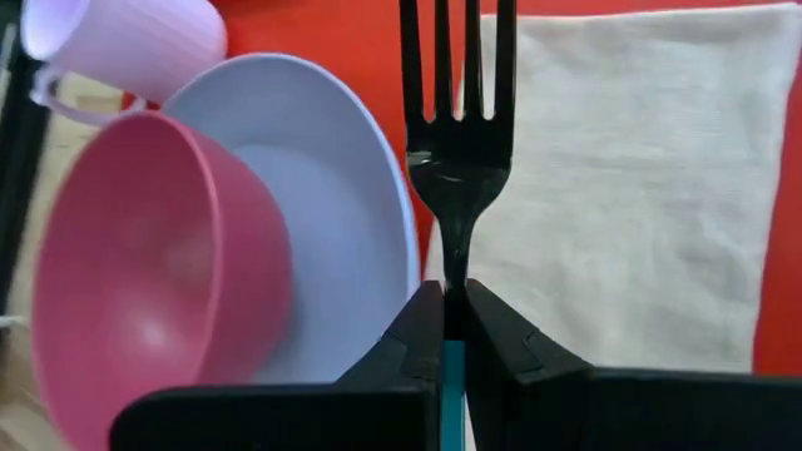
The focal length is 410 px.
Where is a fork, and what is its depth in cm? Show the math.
Pixel: (458, 148)
Edge pixels: (409, 169), (509, 169)
Size in pixels = 509 − 409 = 100 px
Physical size ≈ 2.5 cm
Distance from the camera = focal length × physical size ÷ size in pixels = 410 × 2.5 ÷ 100 = 10.2 cm
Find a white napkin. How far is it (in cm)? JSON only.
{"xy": [622, 236], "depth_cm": 16.8}
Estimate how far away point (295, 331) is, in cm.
23.7
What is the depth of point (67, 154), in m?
0.44
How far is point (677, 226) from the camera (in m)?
0.16
